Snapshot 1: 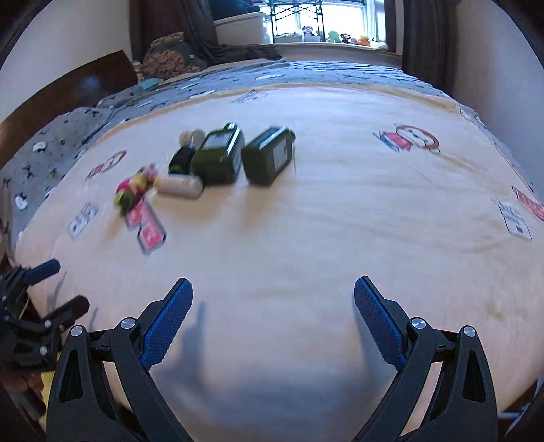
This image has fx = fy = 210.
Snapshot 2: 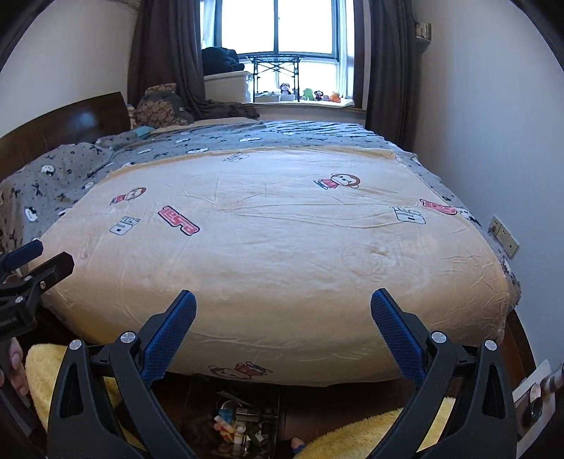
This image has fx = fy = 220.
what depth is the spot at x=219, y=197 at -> 46.1 centimetres
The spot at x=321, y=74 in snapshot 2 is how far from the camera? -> 202.0 centimetres
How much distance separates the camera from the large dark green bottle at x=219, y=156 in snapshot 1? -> 19.9 centimetres
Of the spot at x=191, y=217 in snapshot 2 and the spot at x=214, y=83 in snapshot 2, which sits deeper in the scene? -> the spot at x=214, y=83 in snapshot 2
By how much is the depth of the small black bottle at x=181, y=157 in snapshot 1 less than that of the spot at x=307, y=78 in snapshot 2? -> 183.5 centimetres
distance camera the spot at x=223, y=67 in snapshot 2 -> 146.2 centimetres
